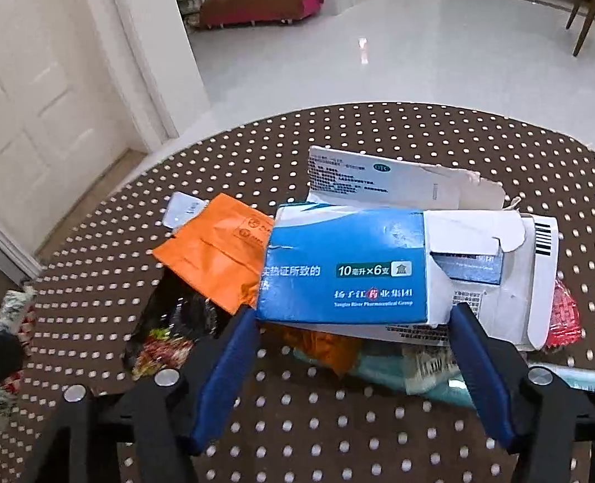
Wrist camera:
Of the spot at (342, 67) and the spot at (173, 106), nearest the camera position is the spot at (173, 106).
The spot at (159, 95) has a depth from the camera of 149 centimetres.
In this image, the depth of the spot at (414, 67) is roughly 171 centimetres.
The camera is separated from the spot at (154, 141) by 167 centimetres.
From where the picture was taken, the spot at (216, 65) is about 228 centimetres away.
